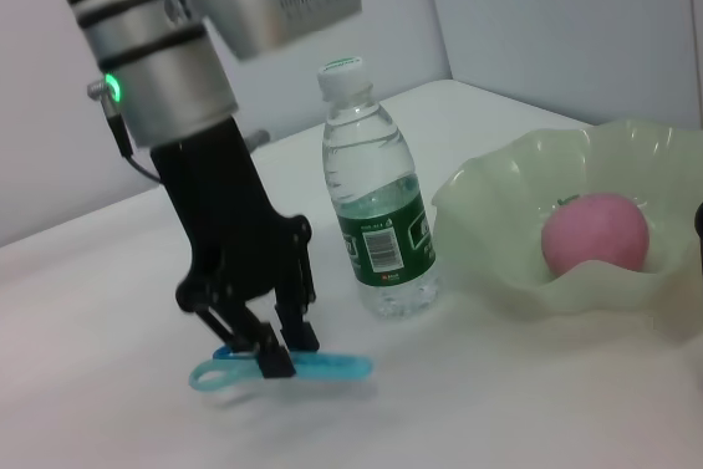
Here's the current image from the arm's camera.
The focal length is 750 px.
The pale green fruit plate seen at column 495, row 204 lands on which side, right or left, if the image is flipped side-to-side? -> Left.
With pixel x increasing to the right, is the image centre's x minus the pale green fruit plate seen at column 495, row 204's x-coordinate positive or negative? -> Negative.
